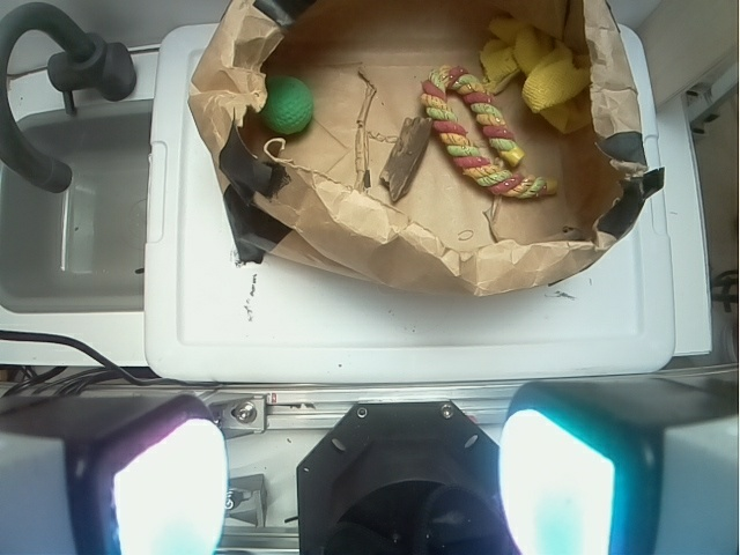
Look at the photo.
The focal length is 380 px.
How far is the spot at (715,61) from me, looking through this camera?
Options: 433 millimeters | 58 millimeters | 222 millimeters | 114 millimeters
222 millimeters
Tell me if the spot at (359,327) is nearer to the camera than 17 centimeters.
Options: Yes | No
No
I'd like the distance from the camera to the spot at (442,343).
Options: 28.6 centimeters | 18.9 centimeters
28.6 centimeters
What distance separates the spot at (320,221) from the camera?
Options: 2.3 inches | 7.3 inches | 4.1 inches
7.3 inches
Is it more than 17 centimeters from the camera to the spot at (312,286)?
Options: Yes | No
Yes
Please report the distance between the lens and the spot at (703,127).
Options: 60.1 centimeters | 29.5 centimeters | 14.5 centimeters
29.5 centimeters
